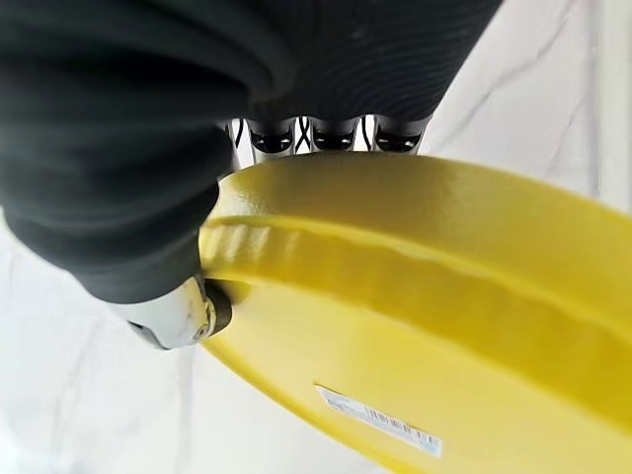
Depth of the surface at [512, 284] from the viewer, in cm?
Approximately 7.2 cm.
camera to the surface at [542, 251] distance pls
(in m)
I'd estimate 0.074 m.
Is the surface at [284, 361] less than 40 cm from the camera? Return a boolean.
true
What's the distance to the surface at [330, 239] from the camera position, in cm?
Maybe 8.4 cm.
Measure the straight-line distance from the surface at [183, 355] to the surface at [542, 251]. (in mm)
583 mm or so.
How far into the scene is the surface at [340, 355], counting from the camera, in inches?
The camera is 7.0 in from the surface at [340, 355].
